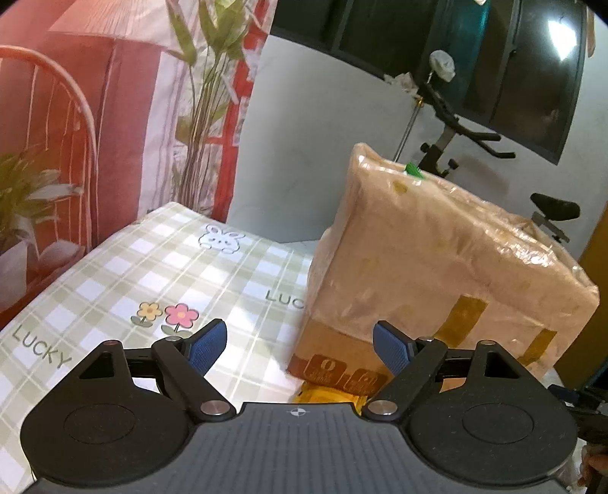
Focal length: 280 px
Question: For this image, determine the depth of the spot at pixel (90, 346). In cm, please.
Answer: approx. 23.0 cm

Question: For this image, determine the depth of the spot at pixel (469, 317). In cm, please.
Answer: approx. 20.0 cm

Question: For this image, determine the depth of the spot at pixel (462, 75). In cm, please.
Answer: approx. 132.5 cm

